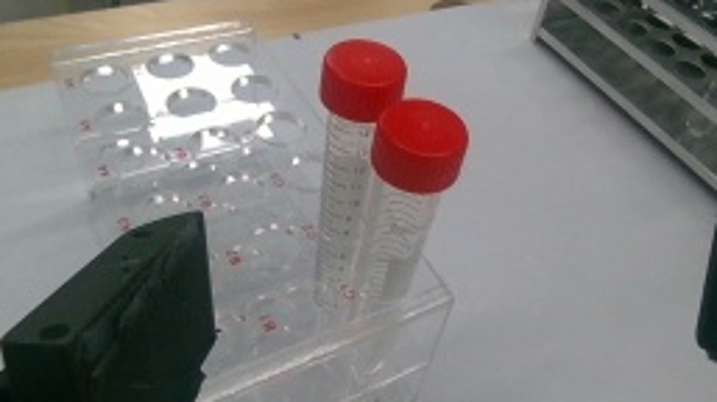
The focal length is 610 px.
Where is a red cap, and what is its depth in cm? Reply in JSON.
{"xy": [419, 140], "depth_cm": 13.0}
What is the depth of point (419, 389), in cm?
21.4
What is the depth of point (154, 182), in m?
0.19
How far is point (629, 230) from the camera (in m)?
0.31
